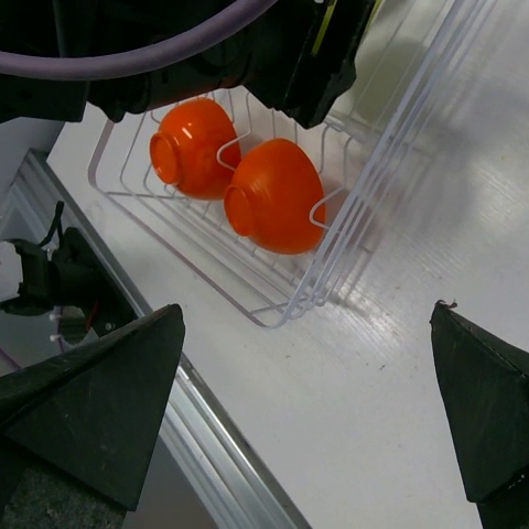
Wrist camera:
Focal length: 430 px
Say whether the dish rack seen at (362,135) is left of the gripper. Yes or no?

No

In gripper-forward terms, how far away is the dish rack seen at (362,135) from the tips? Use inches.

12.1 inches

